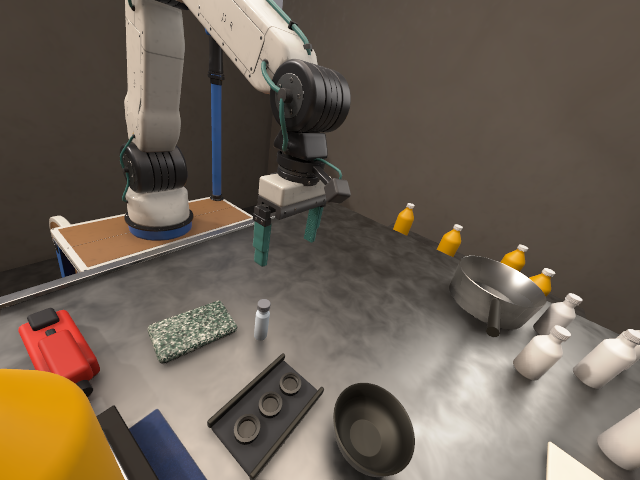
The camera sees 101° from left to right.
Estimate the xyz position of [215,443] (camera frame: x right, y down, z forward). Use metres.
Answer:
(-0.146, 0.284, 0.367)

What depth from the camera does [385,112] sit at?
74.39 inches

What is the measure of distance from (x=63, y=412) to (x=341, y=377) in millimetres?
411

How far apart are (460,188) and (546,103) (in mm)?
584

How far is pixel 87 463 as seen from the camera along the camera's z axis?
6.60 inches

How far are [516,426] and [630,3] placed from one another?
1.81m

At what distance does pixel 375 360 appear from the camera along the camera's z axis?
0.53 meters

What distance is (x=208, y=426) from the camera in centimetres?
37.1

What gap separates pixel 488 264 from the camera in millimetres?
829

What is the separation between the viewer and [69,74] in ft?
4.71

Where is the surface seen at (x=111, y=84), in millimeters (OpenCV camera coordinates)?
(-1256, -937, 1587)

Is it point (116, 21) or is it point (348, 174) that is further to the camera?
point (348, 174)

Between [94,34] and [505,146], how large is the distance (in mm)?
2394

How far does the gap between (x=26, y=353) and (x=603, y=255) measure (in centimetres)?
225.2

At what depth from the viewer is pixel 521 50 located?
1.38m

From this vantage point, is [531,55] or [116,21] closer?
[531,55]

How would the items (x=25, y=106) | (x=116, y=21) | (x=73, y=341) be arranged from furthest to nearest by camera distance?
(x=116, y=21), (x=25, y=106), (x=73, y=341)

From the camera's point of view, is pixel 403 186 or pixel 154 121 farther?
pixel 403 186

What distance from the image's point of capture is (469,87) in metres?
1.56

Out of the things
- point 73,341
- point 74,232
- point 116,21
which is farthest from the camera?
point 116,21

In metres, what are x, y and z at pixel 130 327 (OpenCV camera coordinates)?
(-0.354, 0.164, 0.493)

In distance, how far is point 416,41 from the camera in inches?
64.88

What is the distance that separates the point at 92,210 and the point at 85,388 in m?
1.95
